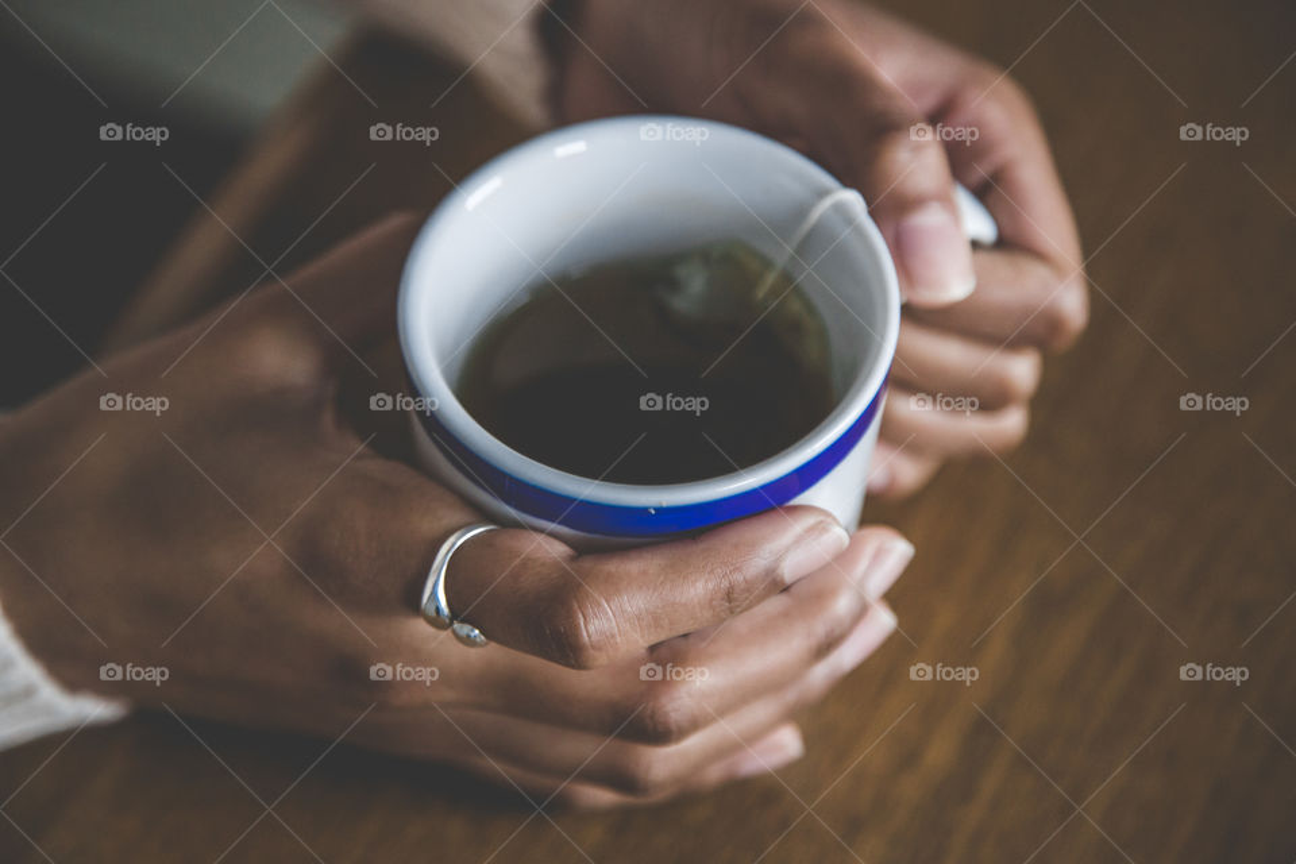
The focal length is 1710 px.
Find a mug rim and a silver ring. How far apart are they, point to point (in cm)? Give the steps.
Mug rim: at (604, 492), depth ~ 26.6 cm
Silver ring: at (438, 589), depth ~ 30.0 cm
Difference in the image plane ~ 3.5 cm
Depth difference = 30.0 - 26.6 = 3.4 cm
Straight-line distance = sqrt(difference in the image plane**2 + depth difference**2) = sqrt(3.5**2 + 3.4**2) = 4.9 cm
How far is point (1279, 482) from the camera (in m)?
0.368
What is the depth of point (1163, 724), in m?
0.341
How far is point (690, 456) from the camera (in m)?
0.309
